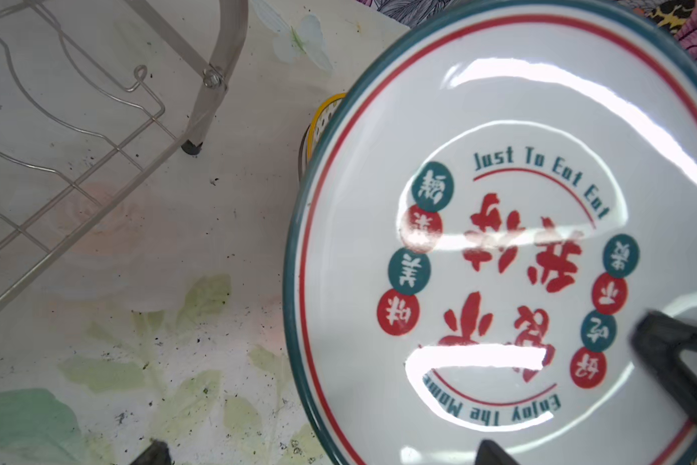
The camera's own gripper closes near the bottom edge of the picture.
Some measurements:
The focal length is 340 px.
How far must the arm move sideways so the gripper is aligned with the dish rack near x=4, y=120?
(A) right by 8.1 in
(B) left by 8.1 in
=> B
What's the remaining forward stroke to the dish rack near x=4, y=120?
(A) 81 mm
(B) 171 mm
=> B
